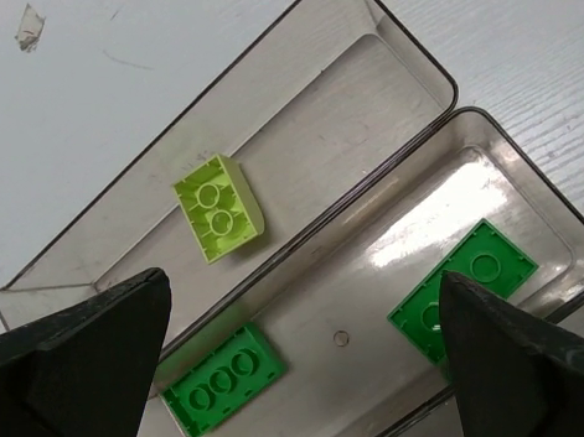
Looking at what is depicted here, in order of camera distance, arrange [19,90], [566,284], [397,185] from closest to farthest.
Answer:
[566,284] < [397,185] < [19,90]

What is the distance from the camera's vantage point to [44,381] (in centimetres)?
8.5

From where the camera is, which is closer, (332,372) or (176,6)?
(332,372)

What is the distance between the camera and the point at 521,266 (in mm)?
206

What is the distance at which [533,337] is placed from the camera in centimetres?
8.8

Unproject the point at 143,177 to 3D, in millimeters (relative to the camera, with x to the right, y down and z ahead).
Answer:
(-71, -20, 239)

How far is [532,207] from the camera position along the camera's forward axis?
219mm

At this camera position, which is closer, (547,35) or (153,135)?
(547,35)

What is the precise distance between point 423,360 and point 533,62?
0.151 meters

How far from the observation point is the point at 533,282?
0.709 feet

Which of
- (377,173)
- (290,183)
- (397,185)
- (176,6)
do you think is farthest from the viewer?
(176,6)

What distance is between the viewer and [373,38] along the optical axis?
0.820 feet

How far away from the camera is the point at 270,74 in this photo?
23.2 centimetres

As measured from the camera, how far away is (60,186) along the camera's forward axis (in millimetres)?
319

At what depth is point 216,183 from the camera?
0.254 metres

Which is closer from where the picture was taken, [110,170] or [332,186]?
[332,186]

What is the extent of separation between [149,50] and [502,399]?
280 millimetres

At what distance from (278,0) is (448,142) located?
5.00 inches

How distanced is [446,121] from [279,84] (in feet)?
0.325

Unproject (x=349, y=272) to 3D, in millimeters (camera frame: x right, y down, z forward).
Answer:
(29, 28, 248)

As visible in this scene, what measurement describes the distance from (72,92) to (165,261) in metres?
0.130

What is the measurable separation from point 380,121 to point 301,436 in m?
0.168

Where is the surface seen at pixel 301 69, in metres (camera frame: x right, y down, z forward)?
(0.005, -0.075, 0.248)
